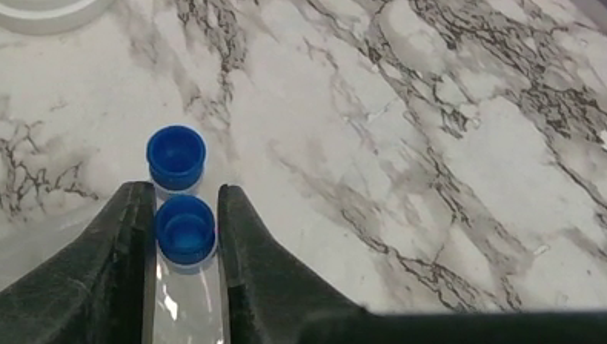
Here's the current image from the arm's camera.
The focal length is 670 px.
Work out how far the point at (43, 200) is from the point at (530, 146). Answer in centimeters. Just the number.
18.2

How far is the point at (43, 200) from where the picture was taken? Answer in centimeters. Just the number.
22.8

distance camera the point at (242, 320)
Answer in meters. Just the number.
0.077

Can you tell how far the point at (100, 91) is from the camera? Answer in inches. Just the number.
9.9

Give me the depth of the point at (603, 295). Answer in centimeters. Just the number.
24.3

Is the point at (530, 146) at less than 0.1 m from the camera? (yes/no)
no

